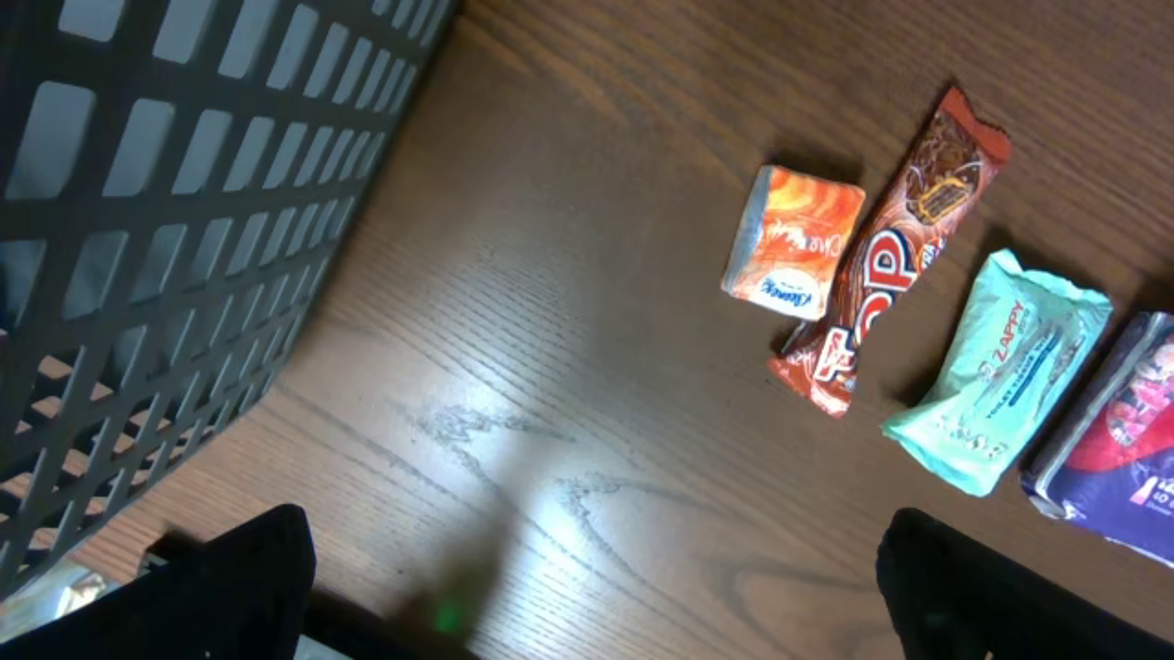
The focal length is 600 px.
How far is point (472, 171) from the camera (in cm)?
34.9
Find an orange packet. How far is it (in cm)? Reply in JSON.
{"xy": [800, 211], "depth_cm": 30.9}
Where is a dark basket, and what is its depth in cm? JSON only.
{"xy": [202, 112], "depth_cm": 16.5}
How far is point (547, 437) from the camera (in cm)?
38.2
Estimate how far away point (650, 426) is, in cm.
37.5
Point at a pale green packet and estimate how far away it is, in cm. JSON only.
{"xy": [1033, 319], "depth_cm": 30.7}
